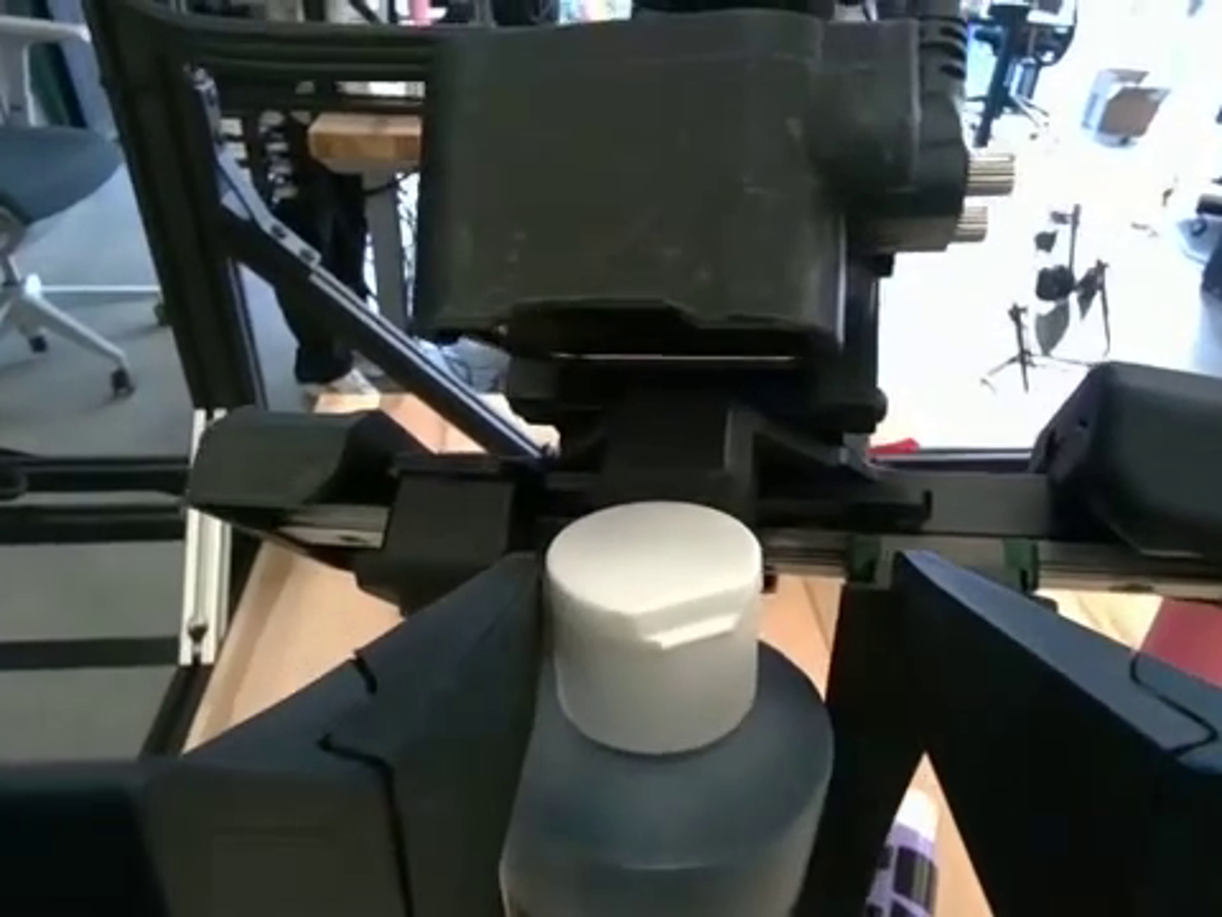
Query: will need to grip the white cap located at (653,561), how wide is it
Result: 23 millimeters.
Query: Along the viewing direction, how far away is the white cap located at (653,561)?
Result: 96 millimeters.
